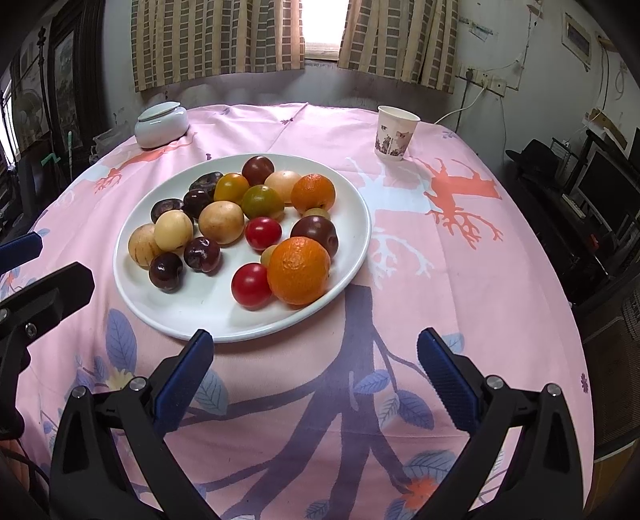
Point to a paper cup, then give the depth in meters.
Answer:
(395,132), 0.339 meters

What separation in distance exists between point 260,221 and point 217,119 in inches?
18.67

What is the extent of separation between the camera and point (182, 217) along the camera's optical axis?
0.185 meters

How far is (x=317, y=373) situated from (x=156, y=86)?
136.3 cm

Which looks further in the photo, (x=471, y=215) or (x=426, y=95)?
(x=426, y=95)

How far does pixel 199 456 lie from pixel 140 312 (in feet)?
0.361

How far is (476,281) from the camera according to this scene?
0.209 metres

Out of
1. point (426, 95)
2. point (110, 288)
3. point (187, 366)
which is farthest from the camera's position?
point (426, 95)

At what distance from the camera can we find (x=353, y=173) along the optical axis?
33.9cm

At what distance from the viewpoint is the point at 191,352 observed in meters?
0.087

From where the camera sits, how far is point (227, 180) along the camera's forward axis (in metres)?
0.245

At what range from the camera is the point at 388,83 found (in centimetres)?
82.9

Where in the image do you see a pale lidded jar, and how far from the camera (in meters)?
(161, 123), 0.391 meters

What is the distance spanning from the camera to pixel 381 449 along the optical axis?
0.400 feet

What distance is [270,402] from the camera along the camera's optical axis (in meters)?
0.144

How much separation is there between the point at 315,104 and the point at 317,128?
0.665 meters

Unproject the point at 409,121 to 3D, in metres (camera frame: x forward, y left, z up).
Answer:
(0.317, -0.143, 0.217)

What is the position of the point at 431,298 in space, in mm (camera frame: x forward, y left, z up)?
(200, -101, -33)

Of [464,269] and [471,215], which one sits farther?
[471,215]
